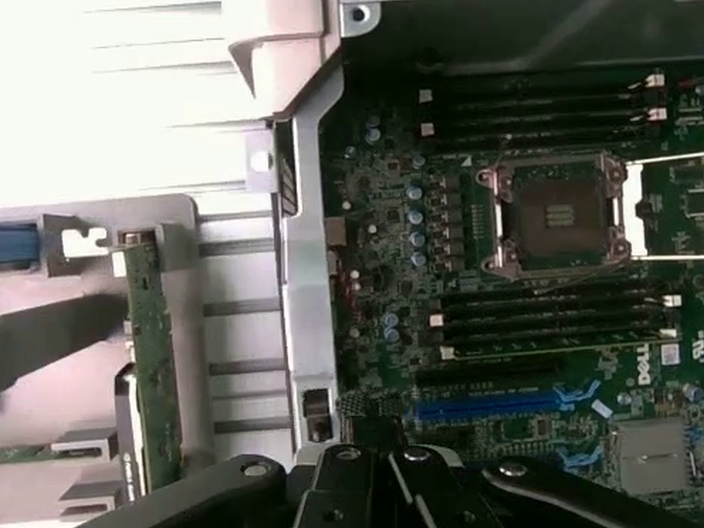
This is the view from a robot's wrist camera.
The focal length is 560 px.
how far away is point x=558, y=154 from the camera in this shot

14.0 inches

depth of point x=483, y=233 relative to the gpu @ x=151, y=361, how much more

1.9 inches

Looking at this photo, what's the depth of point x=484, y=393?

14.2 inches

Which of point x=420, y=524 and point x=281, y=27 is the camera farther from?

point x=281, y=27

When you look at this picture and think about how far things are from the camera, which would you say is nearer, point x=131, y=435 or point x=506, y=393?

point x=131, y=435

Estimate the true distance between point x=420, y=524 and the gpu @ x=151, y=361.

9.9 inches

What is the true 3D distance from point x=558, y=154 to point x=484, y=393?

6.3 inches

